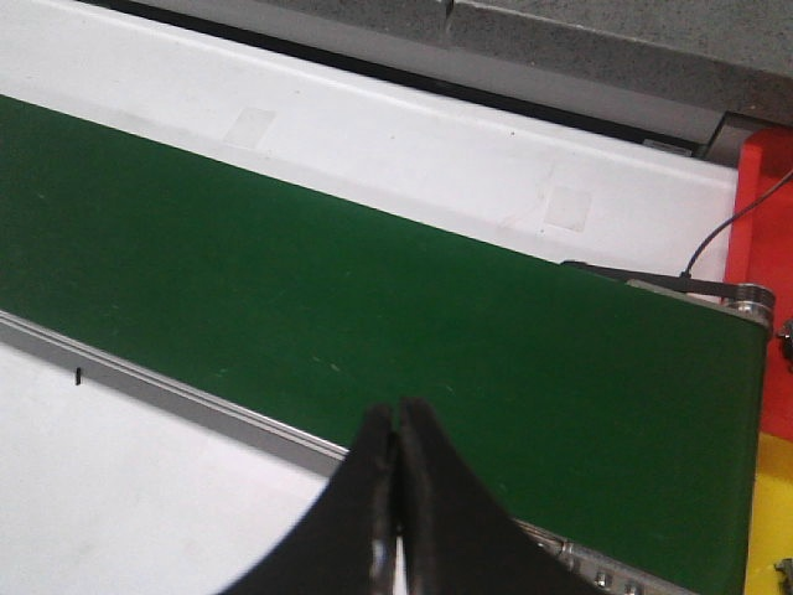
how much do we shift the wrist sideways to center the fingers on the red plastic tray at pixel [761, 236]
Answer in cm.
Answer:
Right: 26.4 centimetres.
What distance along the pointing axis separates the jaws from the red plastic tray in cm?
Answer:
Roughly 33.7 centimetres.
